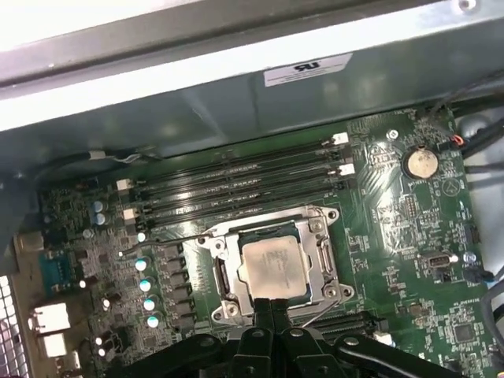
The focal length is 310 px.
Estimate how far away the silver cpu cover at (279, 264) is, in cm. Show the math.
Physical span ≈ 8.3 cm
Edge pixels: (215, 277), (332, 255)
Apparent span = √((332 − 215)² + (277 − 255)²) = 119 px
Depth = focal length × physical span / apparent span = 310 × 8.3 / 119 = 21.6 cm
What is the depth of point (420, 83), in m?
0.167
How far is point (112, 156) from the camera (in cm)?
19.1
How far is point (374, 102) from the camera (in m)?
0.188
